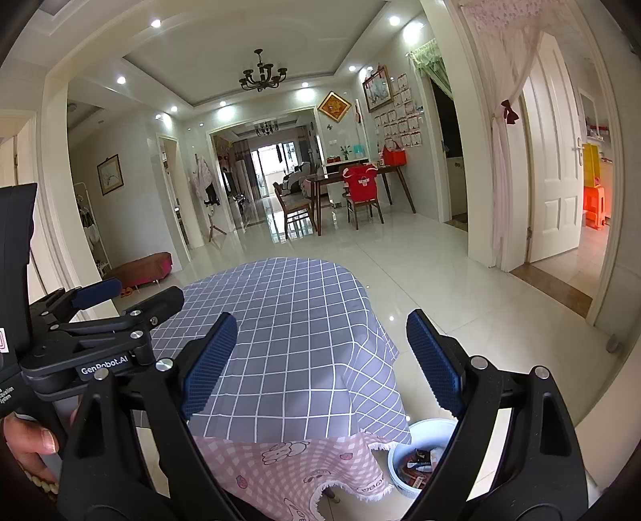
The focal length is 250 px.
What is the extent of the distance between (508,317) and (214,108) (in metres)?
5.230

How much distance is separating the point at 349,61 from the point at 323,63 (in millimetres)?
448

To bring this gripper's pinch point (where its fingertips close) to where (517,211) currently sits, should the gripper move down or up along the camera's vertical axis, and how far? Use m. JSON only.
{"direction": "up", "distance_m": 0.294}

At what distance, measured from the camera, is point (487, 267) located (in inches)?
64.37

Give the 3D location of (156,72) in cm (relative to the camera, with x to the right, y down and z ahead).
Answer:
(-203.9, -215.6, 192.7)

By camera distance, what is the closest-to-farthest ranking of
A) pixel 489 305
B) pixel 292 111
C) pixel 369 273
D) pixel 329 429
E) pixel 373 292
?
pixel 329 429, pixel 489 305, pixel 373 292, pixel 369 273, pixel 292 111

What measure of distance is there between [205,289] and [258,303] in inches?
8.84

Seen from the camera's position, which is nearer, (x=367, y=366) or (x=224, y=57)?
(x=367, y=366)

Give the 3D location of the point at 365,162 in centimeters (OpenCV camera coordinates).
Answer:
(84.3, -163.3, 451.1)

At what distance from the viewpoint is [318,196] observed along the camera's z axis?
3254 millimetres

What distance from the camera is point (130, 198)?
2639 mm

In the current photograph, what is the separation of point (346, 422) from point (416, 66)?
10.233 feet

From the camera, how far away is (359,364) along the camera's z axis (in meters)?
0.359

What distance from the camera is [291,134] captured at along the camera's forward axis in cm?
514.5

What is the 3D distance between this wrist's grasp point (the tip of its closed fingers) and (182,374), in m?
0.079

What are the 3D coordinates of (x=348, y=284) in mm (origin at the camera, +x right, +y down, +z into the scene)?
(54, 77, 506)

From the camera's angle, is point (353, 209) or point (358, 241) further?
point (353, 209)

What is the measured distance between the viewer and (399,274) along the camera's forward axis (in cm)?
189.7

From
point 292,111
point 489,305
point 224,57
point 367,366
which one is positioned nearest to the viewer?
point 367,366

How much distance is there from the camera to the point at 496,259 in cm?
158.0

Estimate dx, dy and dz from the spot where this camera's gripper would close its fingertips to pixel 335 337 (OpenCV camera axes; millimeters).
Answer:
(19, 99, 228)

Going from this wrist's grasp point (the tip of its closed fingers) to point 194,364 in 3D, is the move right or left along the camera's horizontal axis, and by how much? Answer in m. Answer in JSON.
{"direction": "left", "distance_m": 0.048}

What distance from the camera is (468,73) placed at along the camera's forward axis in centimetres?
116.0

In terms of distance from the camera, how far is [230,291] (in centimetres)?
58.4

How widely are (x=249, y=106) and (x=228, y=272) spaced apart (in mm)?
4480

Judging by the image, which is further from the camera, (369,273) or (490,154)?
(369,273)

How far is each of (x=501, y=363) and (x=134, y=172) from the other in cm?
415.3
